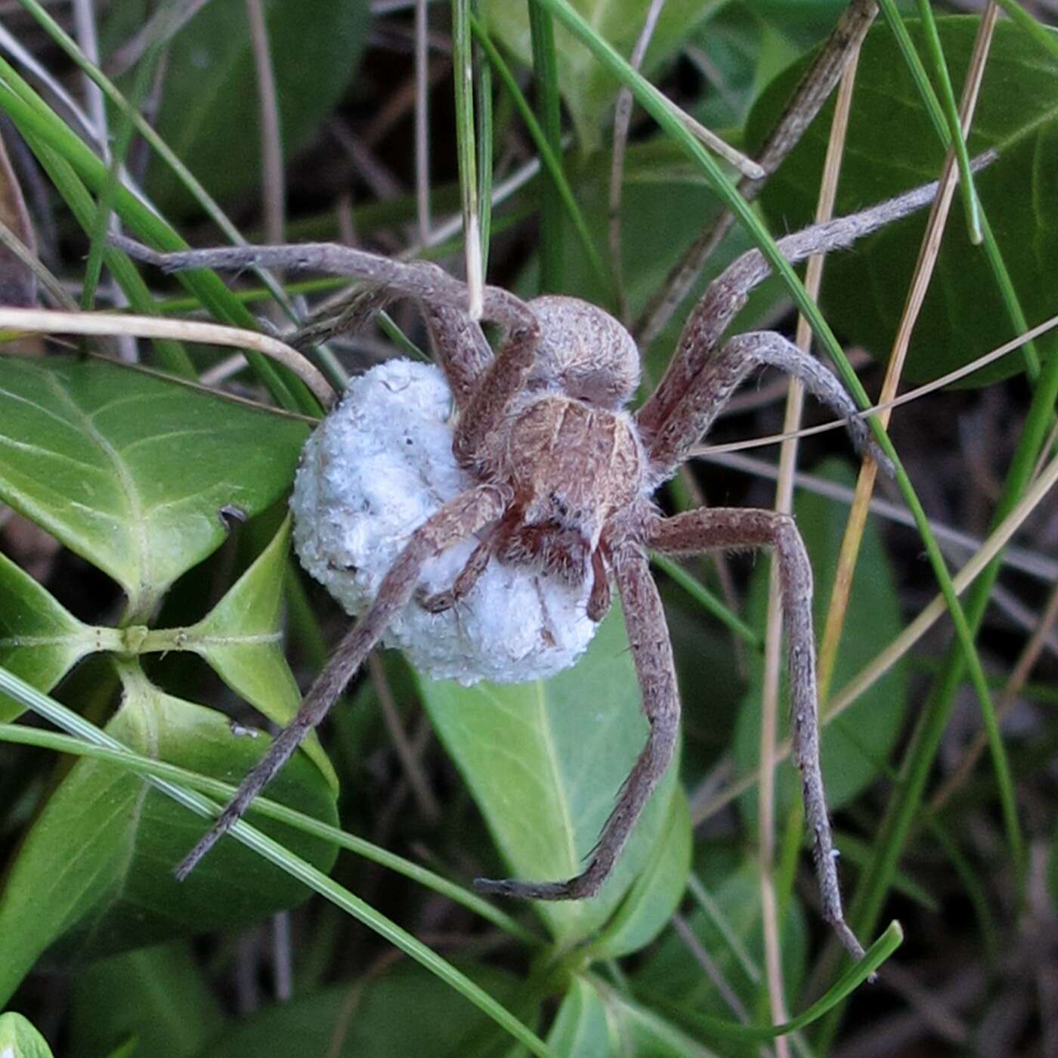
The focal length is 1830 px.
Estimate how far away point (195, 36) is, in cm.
13.7
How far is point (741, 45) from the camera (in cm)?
13.5
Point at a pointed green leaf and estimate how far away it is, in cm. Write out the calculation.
Pixel: (855, 651)
Edge pixels: (830, 803), (846, 463)
Size in the image = √((846 − 830)² + (803 − 463)²) = 340 px
Physical size ≈ 2.5 cm
Distance from the camera = focal length × physical size ÷ size in the image = 1830 × 2.5 ÷ 340 = 13.5 cm
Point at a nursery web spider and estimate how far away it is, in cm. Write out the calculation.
Pixel: (585, 489)
Edge pixels: (509, 292), (852, 952)
Size in the image = √((852 − 509)² + (952 − 292)²) = 744 px
Physical size ≈ 4.2 cm
Distance from the camera = focal length × physical size ÷ size in the image = 1830 × 4.2 ÷ 744 = 10.3 cm
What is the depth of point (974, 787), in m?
0.144
